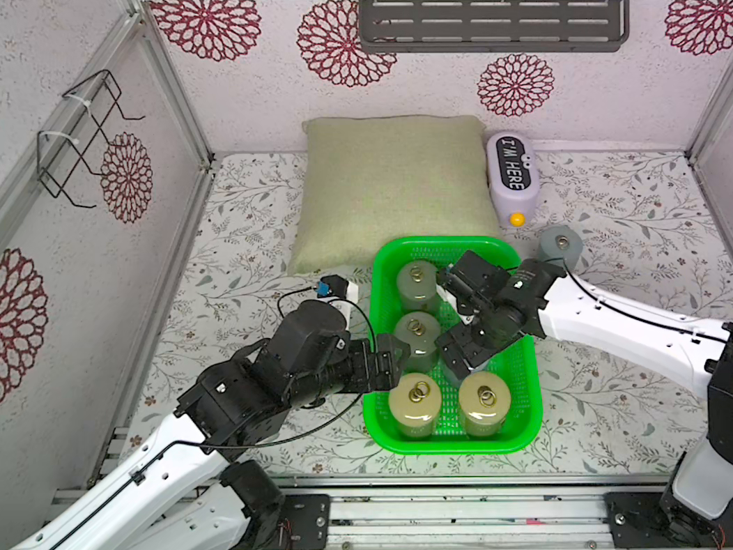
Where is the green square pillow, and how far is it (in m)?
(418, 177), 1.019 m
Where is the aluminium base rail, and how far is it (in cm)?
(458, 514), 76.9 cm
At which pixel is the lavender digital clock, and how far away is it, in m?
(513, 162), 1.081 m
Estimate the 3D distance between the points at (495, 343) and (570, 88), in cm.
67.6
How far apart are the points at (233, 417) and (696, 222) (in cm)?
100.3
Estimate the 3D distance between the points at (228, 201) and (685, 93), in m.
1.06
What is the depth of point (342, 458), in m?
0.82
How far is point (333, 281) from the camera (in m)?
0.67
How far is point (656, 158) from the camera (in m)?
1.25
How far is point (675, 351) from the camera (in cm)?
47.9
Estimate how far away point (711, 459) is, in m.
0.56
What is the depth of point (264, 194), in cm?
117.3
